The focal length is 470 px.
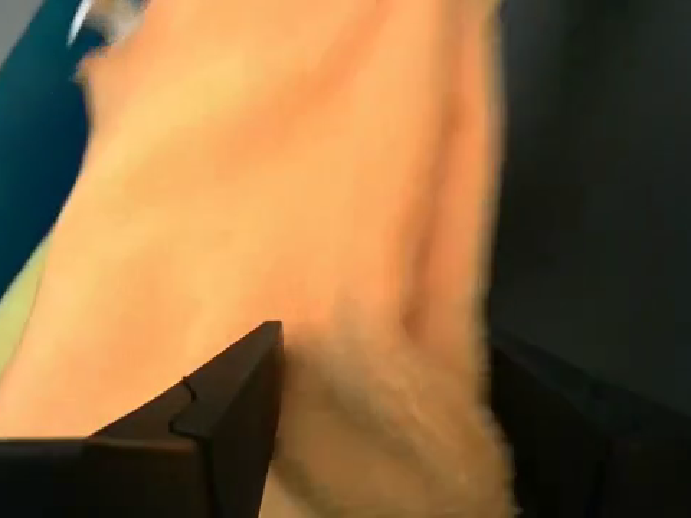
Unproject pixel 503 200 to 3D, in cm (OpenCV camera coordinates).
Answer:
(6.7, -2.5, 20.0)

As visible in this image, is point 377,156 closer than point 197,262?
Yes

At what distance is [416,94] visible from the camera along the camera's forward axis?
0.120 meters

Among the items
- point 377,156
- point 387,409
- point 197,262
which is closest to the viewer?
point 387,409

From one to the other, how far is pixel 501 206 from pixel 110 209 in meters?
0.153

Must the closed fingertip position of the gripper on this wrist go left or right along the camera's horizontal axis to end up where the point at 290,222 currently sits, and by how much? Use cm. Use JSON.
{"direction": "left", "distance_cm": 2.3}

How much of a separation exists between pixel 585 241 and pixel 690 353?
5.3 centimetres

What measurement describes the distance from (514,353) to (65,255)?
0.151 meters

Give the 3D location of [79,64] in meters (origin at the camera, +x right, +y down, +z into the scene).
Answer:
(-0.129, -0.095, 0.222)

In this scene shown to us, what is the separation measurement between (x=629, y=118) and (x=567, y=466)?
18.9cm

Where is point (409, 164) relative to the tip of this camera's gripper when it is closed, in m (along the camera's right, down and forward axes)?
(0.008, -0.043, 0.005)

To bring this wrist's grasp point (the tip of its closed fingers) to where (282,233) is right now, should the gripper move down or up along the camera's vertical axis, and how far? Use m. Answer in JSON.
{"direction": "up", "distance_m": 0.027}

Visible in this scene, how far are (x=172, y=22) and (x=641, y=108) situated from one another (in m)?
0.204

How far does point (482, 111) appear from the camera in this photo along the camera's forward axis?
0.399ft

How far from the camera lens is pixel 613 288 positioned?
0.586 ft

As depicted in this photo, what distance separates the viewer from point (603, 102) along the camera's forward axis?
0.693ft

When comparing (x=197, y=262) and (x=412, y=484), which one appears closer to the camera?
(x=412, y=484)

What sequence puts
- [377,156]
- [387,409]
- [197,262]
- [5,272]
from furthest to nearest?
[5,272], [197,262], [377,156], [387,409]

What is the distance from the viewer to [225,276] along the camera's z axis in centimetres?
13.7

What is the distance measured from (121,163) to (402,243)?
0.374ft

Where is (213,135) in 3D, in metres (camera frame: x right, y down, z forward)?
(-0.044, -0.041, 0.155)

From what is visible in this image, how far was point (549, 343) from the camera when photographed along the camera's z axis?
0.174 metres

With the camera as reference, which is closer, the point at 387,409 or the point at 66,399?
the point at 387,409

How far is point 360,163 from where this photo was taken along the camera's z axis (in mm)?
122

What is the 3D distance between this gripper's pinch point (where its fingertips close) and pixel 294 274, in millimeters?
29

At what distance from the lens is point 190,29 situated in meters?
0.179

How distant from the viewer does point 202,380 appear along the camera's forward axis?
0.243 feet
